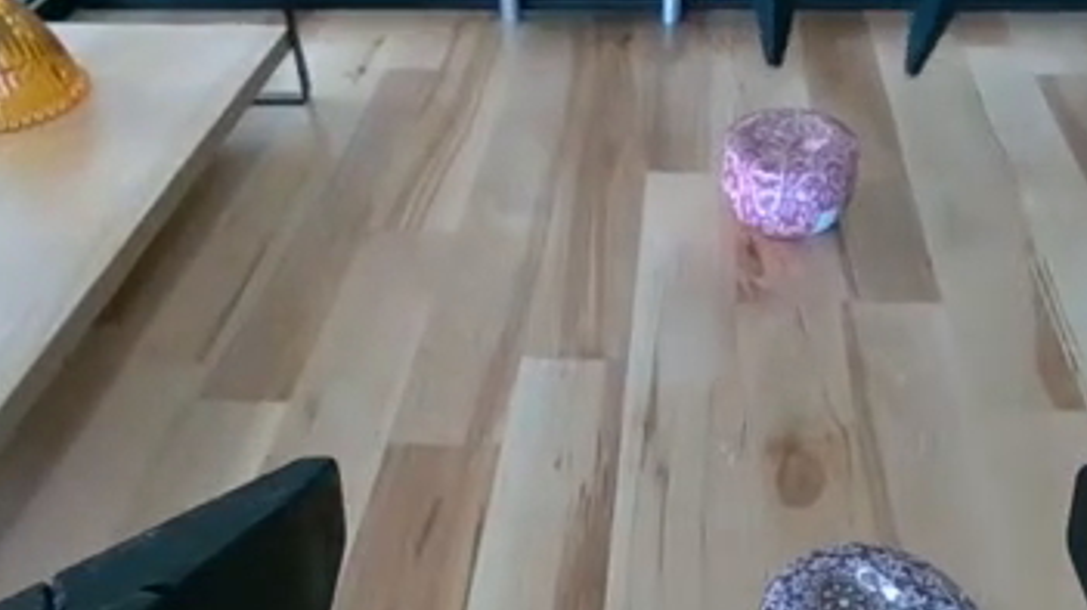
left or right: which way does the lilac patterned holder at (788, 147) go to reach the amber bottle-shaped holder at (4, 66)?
left
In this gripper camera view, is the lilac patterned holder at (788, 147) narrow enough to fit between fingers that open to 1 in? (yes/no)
no
